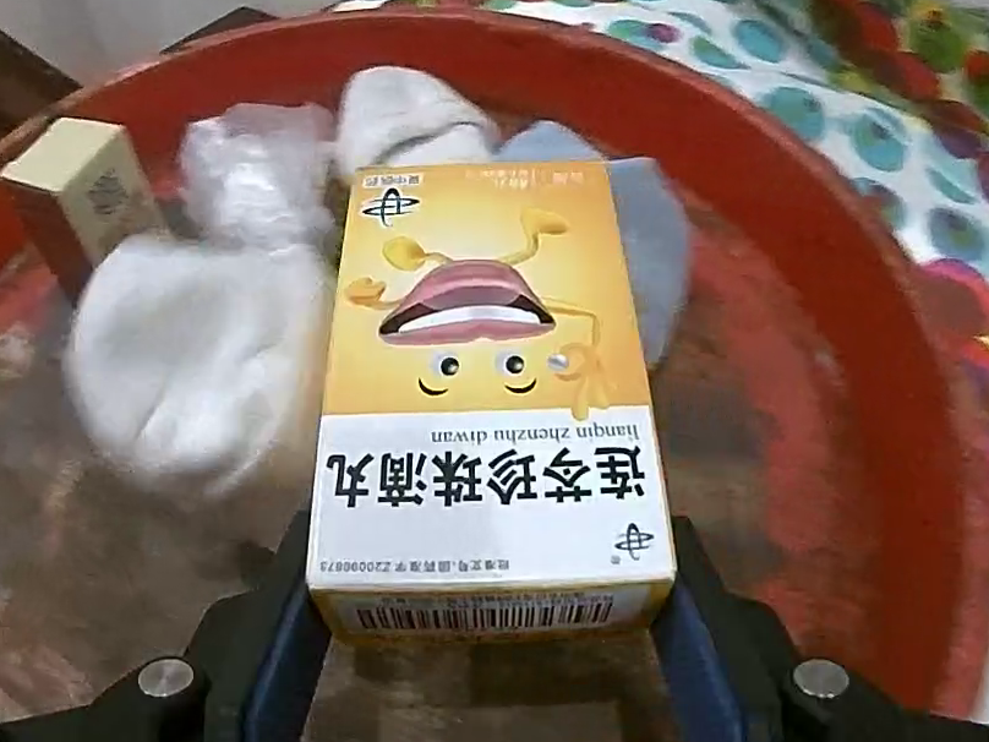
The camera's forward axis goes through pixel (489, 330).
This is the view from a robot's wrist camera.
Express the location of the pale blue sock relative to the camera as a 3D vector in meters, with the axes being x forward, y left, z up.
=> (0.176, -0.037, 0.025)
